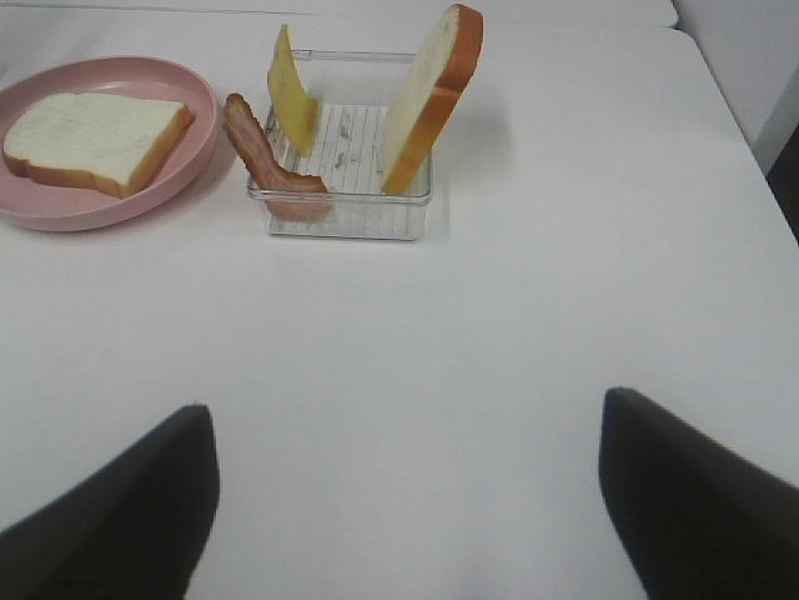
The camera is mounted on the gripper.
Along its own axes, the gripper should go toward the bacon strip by 10 centimeters left and 1 centimeter up.
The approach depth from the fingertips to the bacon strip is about 35 centimeters.
